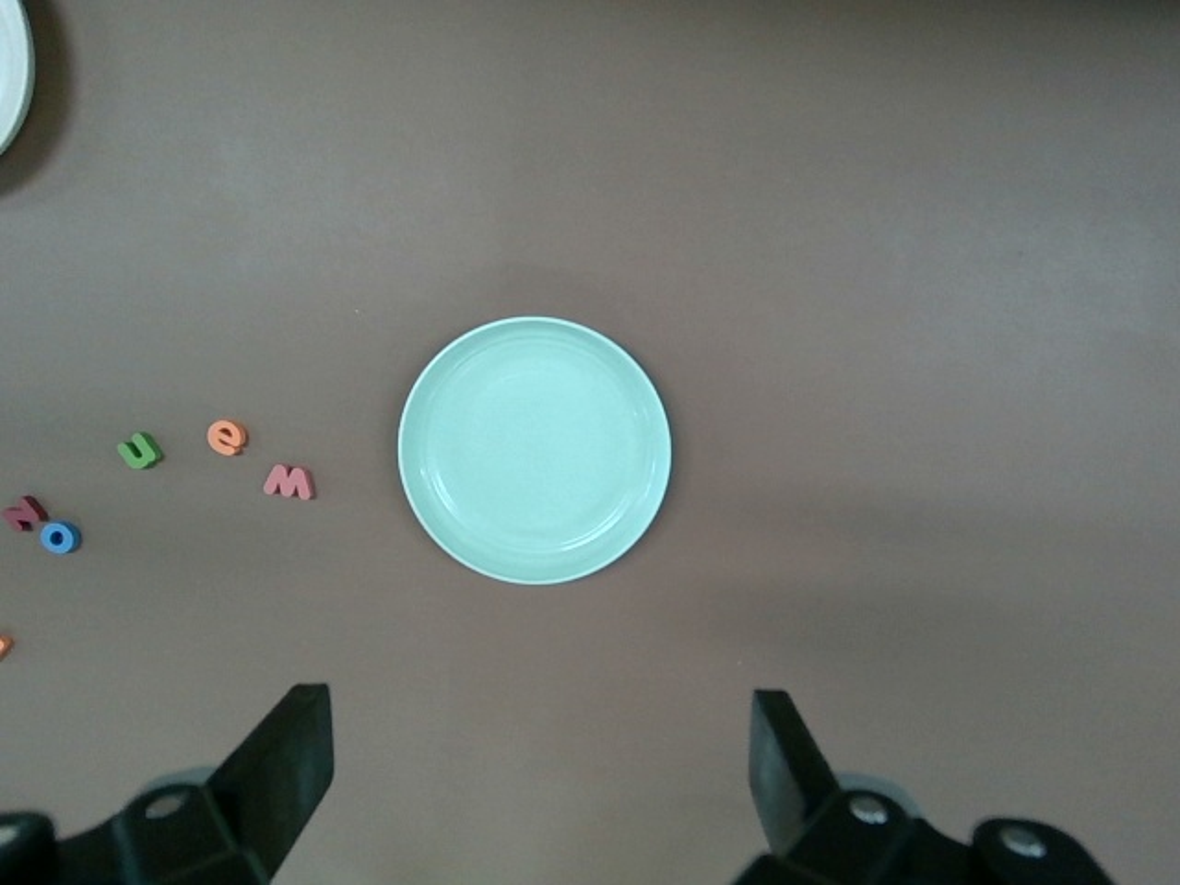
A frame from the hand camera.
Please work out how wide the green plate at (533, 452) is. In inches, please.
7.9 inches
i need the depth for the green plate at (533, 452)
In inches, please.
21.3 inches
